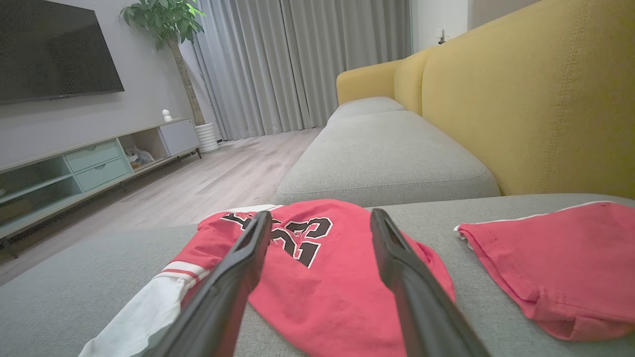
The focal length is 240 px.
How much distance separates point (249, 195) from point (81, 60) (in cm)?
194.6

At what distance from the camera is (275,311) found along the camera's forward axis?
0.720 feet

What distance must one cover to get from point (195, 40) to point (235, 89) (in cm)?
83.5

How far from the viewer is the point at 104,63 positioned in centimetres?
213.1

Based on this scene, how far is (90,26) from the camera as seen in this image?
6.592 feet

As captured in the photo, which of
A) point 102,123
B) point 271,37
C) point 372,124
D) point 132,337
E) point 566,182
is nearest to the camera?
point 132,337

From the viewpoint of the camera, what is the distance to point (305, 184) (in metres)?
0.637

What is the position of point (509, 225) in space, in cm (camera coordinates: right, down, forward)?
(20.0, 2.9, 25.0)

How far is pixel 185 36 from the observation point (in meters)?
2.643

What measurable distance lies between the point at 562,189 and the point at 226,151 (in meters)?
3.139

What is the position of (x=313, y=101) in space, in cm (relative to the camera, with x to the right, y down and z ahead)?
(-6.0, -138.9, 349.6)

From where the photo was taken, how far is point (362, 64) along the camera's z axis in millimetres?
3208

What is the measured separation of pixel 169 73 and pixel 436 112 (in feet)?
10.665

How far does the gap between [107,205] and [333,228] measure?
7.720 feet

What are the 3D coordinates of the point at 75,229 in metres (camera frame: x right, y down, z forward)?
(-1.616, 0.209, 1.567)

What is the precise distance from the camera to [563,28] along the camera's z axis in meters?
0.380

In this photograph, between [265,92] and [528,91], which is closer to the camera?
[528,91]

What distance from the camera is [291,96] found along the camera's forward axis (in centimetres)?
351.4

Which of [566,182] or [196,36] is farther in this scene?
[196,36]

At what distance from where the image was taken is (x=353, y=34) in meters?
3.084

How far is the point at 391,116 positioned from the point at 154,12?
2890 mm

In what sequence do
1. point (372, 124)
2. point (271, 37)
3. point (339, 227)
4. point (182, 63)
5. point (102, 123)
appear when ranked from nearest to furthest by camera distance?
1. point (339, 227)
2. point (372, 124)
3. point (102, 123)
4. point (182, 63)
5. point (271, 37)
